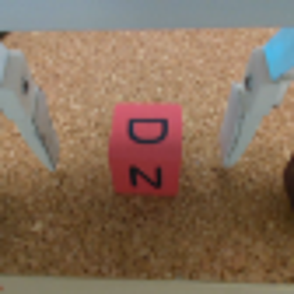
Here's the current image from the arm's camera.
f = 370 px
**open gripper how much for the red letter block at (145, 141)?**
My estimate is 3.3 centimeters.

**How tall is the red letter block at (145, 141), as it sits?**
It's 3.6 centimeters tall.

